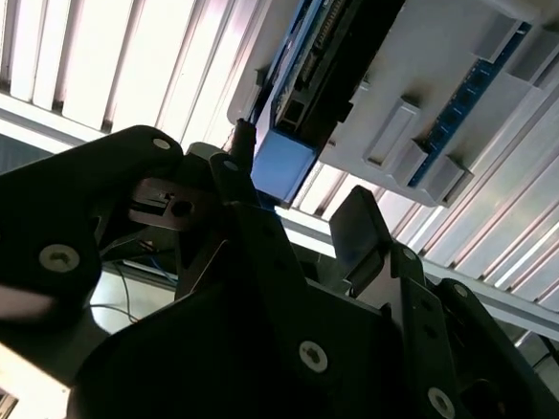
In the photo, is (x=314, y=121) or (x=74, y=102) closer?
(x=314, y=121)

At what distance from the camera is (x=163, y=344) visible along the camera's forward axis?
6.2cm

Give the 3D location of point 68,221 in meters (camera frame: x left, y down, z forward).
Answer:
(0.040, 0.002, 0.070)

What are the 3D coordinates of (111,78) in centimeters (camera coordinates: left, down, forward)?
(13.0, -10.1, 28.6)

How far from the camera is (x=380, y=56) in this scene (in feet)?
0.899

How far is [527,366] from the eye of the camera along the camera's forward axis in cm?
9.4

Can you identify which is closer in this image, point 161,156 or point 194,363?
point 194,363

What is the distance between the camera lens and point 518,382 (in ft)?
0.285

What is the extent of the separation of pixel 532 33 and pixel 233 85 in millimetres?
220

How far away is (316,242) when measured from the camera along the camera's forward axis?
37.2cm

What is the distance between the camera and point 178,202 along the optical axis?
0.102m

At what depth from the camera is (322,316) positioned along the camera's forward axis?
7.3 cm

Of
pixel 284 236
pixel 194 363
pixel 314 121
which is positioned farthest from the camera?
pixel 314 121

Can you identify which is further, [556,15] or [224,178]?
[556,15]

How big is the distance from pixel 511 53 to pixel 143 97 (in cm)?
26.8

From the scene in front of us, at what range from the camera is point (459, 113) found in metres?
0.278

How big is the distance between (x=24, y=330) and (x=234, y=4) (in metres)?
0.259

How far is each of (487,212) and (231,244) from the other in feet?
1.120

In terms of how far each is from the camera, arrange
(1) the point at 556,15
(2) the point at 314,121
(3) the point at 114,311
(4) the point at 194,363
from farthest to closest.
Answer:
1. (3) the point at 114,311
2. (1) the point at 556,15
3. (2) the point at 314,121
4. (4) the point at 194,363

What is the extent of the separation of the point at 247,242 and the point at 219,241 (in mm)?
14

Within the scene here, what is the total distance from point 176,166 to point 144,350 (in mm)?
56

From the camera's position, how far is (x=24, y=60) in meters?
0.277

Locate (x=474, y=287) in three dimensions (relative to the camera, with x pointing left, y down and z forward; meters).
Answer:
(-0.210, 0.084, 0.411)
